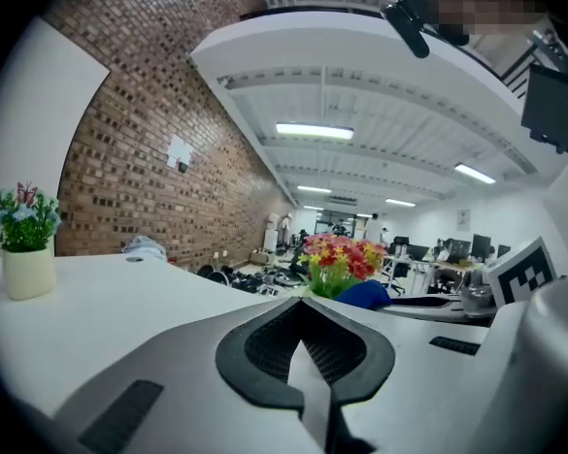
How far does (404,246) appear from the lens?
176.8 cm

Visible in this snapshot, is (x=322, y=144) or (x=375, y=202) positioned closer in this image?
(x=322, y=144)

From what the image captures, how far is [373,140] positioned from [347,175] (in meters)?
1.794

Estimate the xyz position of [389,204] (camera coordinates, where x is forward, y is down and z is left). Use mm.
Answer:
(4242, -782, -3576)

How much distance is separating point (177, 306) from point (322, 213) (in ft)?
16.343

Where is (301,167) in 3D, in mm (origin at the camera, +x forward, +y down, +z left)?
(4361, -1863, -523)

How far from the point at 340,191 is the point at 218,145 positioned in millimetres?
3798

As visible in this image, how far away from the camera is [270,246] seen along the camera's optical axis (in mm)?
4061

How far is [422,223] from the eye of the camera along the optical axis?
12.370 ft

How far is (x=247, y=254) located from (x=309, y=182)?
300.3 centimetres

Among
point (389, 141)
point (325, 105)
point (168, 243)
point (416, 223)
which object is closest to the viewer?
point (168, 243)

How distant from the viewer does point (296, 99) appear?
1.814 m

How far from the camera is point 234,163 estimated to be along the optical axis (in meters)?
2.262

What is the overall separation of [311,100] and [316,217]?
12.065 ft

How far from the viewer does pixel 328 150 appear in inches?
110.82

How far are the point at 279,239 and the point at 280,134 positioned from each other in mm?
3068

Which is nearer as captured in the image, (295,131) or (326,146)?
(295,131)

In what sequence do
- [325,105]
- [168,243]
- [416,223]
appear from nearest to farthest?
[168,243]
[325,105]
[416,223]

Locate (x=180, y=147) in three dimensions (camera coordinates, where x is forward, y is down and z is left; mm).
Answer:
(1251, -795, 1074)

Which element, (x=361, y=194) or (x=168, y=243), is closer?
(x=168, y=243)

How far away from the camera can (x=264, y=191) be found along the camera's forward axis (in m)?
3.777

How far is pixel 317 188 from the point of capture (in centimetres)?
450.0

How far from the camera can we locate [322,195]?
4.680 meters
